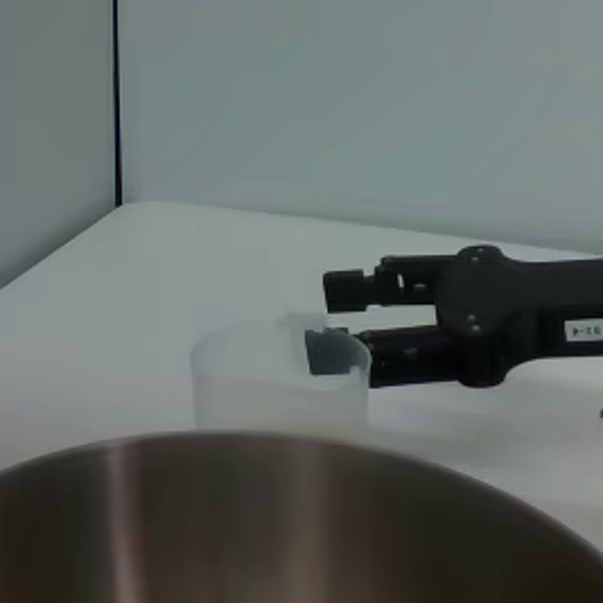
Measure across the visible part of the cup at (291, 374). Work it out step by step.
True size ≈ 7.5 cm
Opposite edges: (190, 366), (367, 380)
Apparent size = √((367 − 190)² + (380 − 366)²) = 178 px
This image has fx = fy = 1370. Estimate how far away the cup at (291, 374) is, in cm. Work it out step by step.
Depth = focal length × true size ÷ apparent size = 1370 × 7.5 ÷ 178 = 57.7 cm
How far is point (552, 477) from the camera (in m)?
0.59
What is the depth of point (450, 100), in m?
0.85
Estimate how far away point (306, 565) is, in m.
0.44
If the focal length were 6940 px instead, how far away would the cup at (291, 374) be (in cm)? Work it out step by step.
Depth = focal length × true size ÷ apparent size = 6940 × 7.5 ÷ 178 = 292.4 cm
